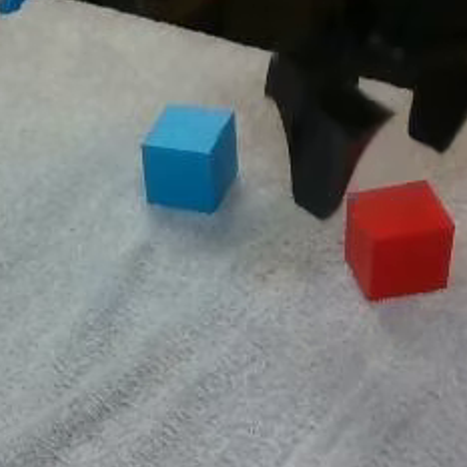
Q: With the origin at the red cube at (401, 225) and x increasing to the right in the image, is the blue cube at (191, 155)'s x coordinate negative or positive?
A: negative
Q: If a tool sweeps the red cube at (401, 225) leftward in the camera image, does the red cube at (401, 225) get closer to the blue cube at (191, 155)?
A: yes
